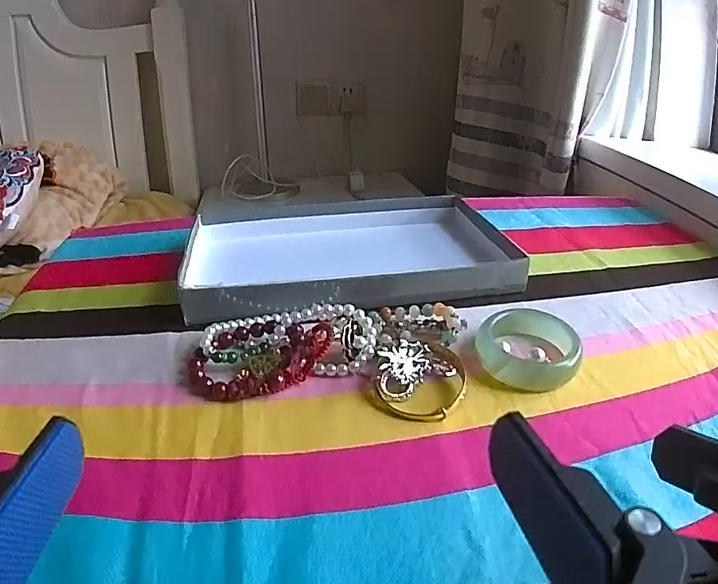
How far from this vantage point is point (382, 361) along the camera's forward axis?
31.6 centimetres

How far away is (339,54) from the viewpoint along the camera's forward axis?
43.60 inches

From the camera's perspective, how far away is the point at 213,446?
0.857ft

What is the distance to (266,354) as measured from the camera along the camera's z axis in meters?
0.319

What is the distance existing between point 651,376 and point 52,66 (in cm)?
129.4

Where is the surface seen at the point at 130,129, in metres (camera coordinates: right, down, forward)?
(-0.549, -0.402, 1.064)

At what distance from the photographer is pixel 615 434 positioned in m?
0.269

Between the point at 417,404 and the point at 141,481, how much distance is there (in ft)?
0.552

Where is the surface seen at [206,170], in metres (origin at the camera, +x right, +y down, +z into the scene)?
(-0.377, -0.307, 1.163)

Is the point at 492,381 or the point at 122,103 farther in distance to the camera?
the point at 122,103

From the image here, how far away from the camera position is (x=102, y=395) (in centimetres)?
29.1

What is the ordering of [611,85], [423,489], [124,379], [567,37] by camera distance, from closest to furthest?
[423,489] → [124,379] → [567,37] → [611,85]

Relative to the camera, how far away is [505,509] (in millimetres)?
227

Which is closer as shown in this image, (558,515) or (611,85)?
(558,515)

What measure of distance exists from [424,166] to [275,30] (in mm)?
526

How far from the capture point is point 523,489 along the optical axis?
9.7cm

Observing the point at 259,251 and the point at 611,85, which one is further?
the point at 611,85

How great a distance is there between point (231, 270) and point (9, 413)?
0.240m

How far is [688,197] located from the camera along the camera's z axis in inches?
22.29

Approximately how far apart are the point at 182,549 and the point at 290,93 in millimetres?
1113

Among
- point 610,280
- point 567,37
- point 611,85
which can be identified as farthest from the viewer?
point 611,85

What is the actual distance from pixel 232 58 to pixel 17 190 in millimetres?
593

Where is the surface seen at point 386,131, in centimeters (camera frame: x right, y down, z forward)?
(7.8, -41.2, 122.7)
